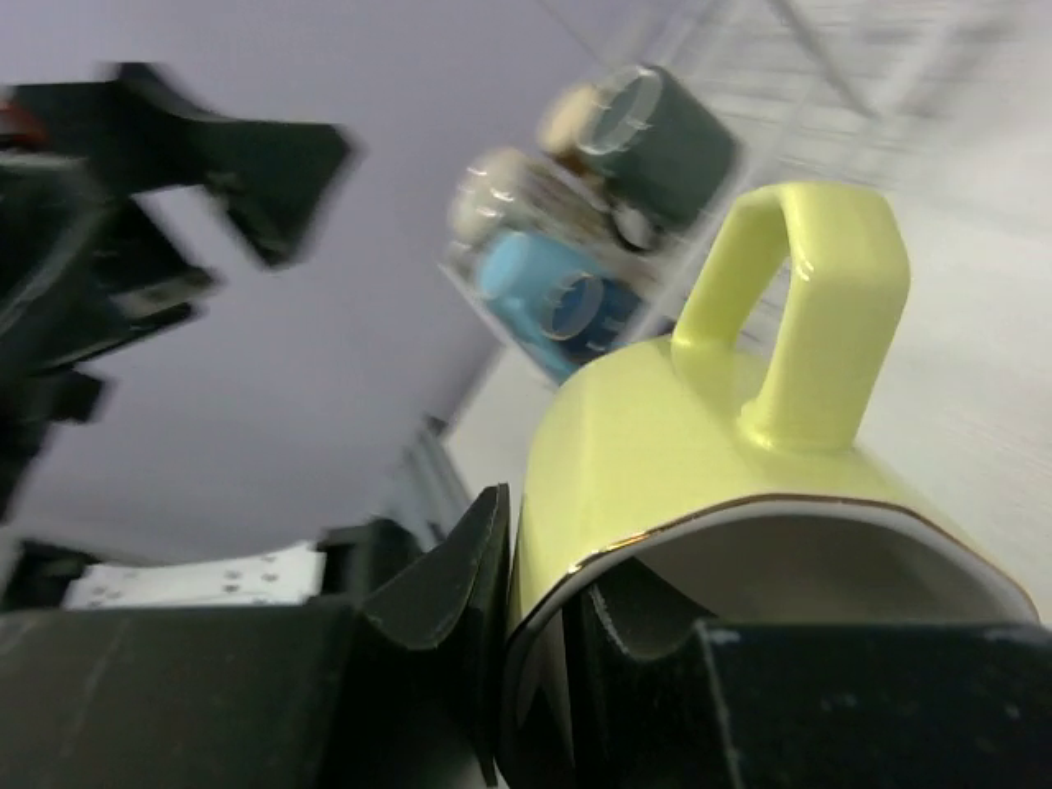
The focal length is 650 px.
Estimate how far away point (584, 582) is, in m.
0.09
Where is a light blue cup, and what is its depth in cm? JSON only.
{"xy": [523, 267], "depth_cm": 44.4}
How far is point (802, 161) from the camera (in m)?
0.47
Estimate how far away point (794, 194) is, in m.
0.10
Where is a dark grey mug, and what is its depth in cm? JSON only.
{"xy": [663, 152], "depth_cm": 44.5}
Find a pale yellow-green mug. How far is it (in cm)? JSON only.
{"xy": [687, 456], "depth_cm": 9.6}
